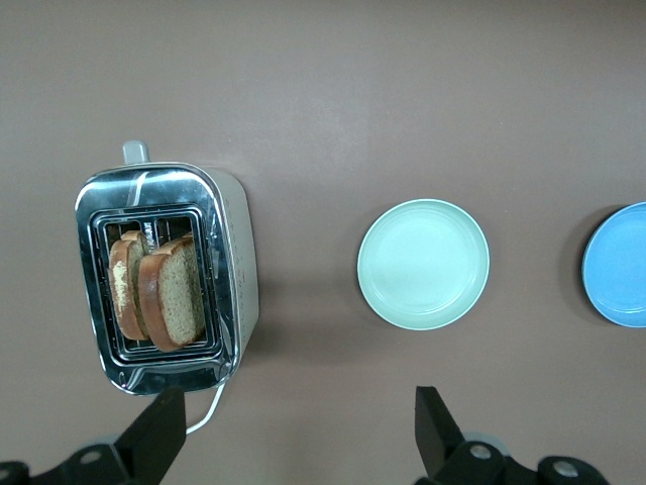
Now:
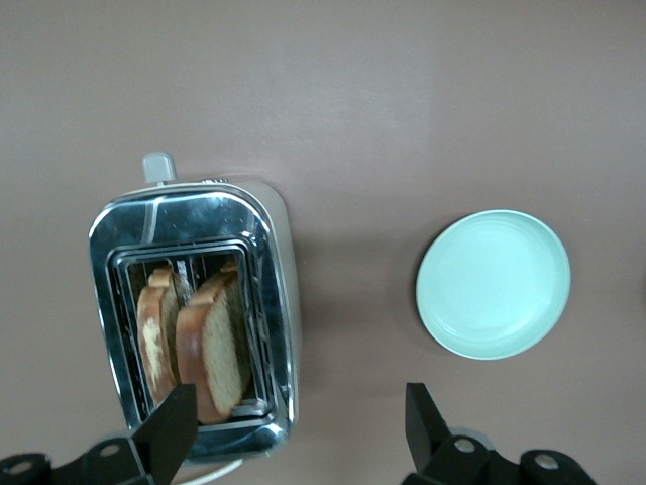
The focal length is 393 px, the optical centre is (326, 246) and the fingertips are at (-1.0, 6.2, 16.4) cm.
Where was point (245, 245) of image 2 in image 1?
[198, 210]
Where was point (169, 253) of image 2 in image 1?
[138, 216]
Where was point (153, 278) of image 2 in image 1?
[125, 235]
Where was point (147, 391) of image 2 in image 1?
[116, 324]
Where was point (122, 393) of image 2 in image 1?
[97, 332]
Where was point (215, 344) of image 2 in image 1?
[171, 286]
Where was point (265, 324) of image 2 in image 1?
[213, 275]
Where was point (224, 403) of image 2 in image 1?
[177, 336]
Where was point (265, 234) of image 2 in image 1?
[215, 203]
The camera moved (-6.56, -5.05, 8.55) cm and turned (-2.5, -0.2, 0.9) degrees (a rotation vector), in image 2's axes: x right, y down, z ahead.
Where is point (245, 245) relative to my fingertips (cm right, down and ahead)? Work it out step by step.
Same point in image 1: (198, 210)
Lens distortion: small
Corrected for the turn = (198, 210) rotated by (2.5, 0.2, -0.9) degrees = (198, 195)
Disparity in y = 195 − 245 = -50 px
Pixels from centre = 195 − 246 = -51 px
Depth = (focal length × move down − pixels from centre × move ahead) ÷ disparity = (393 × (-5.05) − (-51) × 8.55) ÷ (-50) = (-1984.65 − (-436.05)) ÷ (-50) = -1548.6 ÷ (-50) = 31.0 cm
Right of the camera = (x − centre x) × depth ÷ focal length = (245 − 326) × 31.0 ÷ 393 = -6.4 cm
Down from the camera = (y − centre y) × depth ÷ focal length = (245 − 246) × 31.0 ÷ 393 = -0.1 cm
From the fingertips = (right, down, depth) − fingertips = (-6.4, -0.1, 31.0) − (-1.0, 6.2, 16.4) = (-5.4, -6.3, 14.6) cm
Would closing now pinch that exact spot? no
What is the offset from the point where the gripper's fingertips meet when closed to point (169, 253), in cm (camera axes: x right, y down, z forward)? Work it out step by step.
Same point in image 1: (138, 216)
Lens distortion: small
Corrected for the turn = (138, 216) rotated by (2.5, 0.2, -0.9) degrees = (138, 202)
Disparity in y = 202 − 253 = -51 px
Pixels from centre = 202 − 246 = -44 px
Depth = (focal length × move down − pixels from centre × move ahead) ÷ disparity = (393 × (-5.05) − (-44) × 8.55) ÷ (-51) = (-1984.65 − (-376.2)) ÷ (-51) = -1608.45 ÷ (-51) = 31.5 cm
Right of the camera ≈ -12.7 cm
Down from the camera ≈ 0.5 cm
From the fingertips = (right, down, depth) − fingertips = (-12.7, 0.5, 31.5) − (-1.0, 6.2, 16.4) = (-11.7, -5.7, 15.1) cm
Would closing now pinch that exact spot? no
